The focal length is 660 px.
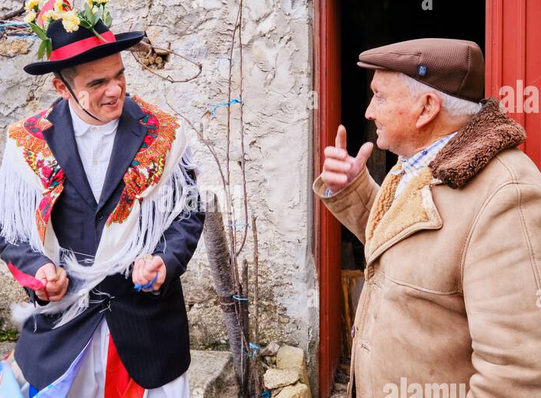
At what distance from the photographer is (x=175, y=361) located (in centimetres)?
231

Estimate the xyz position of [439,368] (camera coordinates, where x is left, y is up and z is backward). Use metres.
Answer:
(-0.43, -0.43, -1.71)

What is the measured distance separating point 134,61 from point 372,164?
3605 millimetres

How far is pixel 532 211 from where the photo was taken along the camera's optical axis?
1.61 m

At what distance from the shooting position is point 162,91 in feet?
13.6

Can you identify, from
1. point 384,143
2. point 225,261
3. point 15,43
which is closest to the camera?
point 384,143

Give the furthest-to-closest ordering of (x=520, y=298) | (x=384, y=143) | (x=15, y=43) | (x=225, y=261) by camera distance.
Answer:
1. (x=15, y=43)
2. (x=225, y=261)
3. (x=384, y=143)
4. (x=520, y=298)

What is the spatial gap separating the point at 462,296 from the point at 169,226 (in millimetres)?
1070

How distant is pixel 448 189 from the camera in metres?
1.74

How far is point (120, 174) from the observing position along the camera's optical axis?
7.31ft

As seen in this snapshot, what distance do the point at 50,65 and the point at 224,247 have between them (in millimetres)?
1671

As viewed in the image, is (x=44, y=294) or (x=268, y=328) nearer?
(x=44, y=294)

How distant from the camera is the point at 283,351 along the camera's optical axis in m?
4.01

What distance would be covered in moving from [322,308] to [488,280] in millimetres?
2637

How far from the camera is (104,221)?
224cm

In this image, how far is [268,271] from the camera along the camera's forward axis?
4.08 metres

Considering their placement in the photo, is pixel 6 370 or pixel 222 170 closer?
pixel 6 370

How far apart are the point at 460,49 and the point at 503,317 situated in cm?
70

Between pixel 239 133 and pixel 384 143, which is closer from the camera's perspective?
pixel 384 143

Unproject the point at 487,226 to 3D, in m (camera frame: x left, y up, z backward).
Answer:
(-0.51, -0.07, -1.61)

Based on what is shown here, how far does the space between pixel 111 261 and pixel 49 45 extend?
0.76 meters

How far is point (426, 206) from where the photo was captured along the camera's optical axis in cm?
174

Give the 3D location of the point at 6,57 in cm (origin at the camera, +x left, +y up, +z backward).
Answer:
(174, 94, -424)
